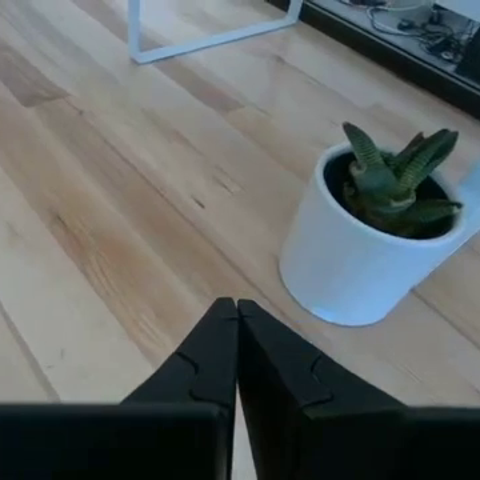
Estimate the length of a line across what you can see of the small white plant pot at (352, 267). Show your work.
Physical size ≈ 6.8 cm
Opposite edges: (299, 210), (417, 282)
Size in the image = √((417 − 299)² + (282 − 210)²) = 138 px
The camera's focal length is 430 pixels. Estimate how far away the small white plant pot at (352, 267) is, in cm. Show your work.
Distance from the camera = focal length × physical size / size in the image = 430 × 6.8 / 138 = 21.2 cm
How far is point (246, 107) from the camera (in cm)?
37.4
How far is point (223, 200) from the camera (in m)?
0.294
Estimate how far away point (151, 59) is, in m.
0.407
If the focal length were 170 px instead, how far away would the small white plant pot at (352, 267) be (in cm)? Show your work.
Distance from the camera = focal length × physical size / size in the image = 170 × 6.8 / 138 = 8.4 cm
